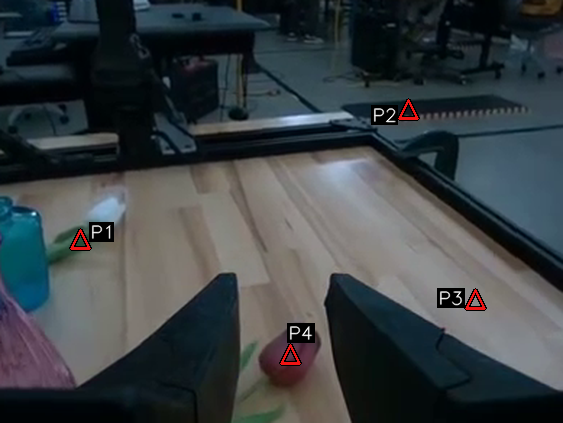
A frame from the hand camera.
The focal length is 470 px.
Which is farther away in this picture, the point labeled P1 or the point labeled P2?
The point labeled P2.

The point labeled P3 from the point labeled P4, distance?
7.6 inches.

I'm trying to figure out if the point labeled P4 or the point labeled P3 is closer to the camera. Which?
The point labeled P4.

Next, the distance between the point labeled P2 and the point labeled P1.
135.1 inches.

